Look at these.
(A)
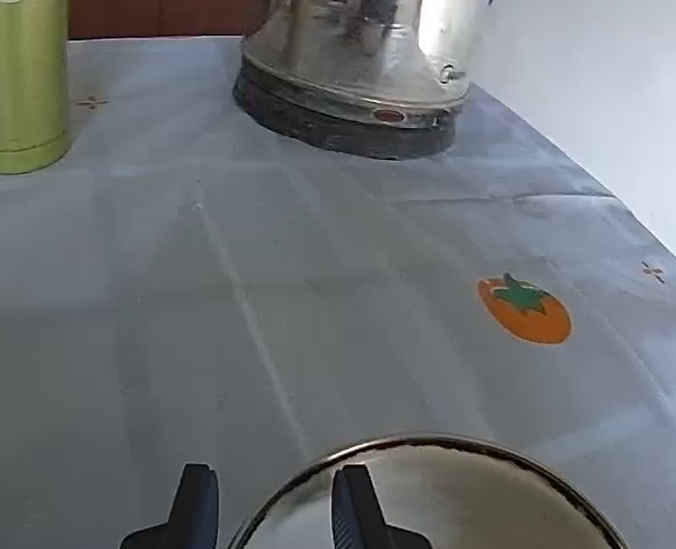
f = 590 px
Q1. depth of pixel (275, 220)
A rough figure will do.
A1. 29 cm

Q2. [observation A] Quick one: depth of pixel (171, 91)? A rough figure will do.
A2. 39 cm

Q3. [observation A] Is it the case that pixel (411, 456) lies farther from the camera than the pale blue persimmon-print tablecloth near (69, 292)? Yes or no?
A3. No

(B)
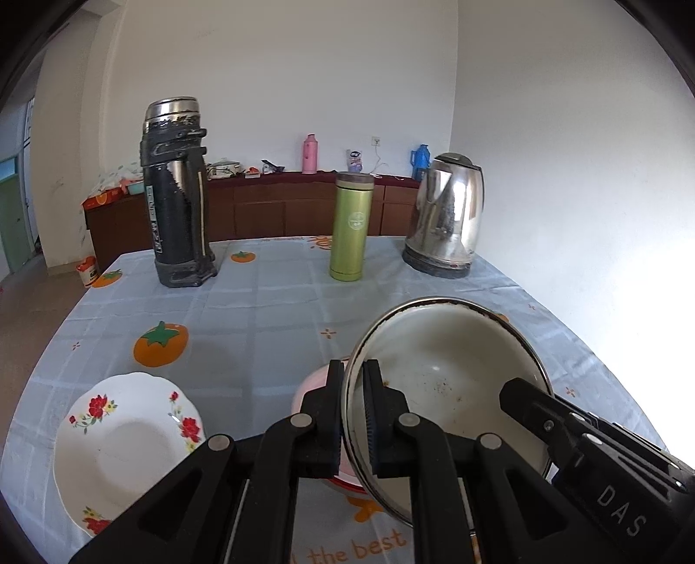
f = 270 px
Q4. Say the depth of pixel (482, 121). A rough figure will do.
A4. 176 cm

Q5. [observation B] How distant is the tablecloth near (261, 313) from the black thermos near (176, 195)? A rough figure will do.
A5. 24 cm

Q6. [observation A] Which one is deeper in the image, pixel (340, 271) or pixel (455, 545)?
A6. Pixel (340, 271)

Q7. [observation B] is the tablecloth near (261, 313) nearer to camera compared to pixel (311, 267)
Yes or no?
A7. Yes

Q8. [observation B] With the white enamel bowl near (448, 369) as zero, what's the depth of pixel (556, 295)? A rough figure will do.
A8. 122 cm

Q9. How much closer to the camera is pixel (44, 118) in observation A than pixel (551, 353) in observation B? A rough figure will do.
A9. 6 cm

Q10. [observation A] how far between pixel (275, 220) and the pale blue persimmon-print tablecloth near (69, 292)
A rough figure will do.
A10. 11 cm

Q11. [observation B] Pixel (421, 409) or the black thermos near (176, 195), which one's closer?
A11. Pixel (421, 409)

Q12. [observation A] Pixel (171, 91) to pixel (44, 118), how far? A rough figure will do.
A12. 13 cm

